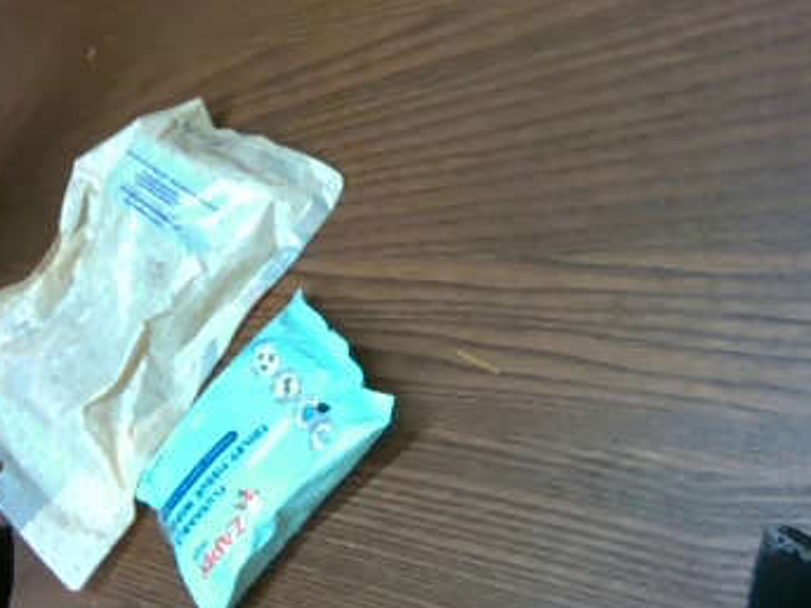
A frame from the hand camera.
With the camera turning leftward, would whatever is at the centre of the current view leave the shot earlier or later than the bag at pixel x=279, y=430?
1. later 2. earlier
2. earlier
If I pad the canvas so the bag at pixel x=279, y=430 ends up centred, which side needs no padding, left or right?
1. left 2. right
2. right
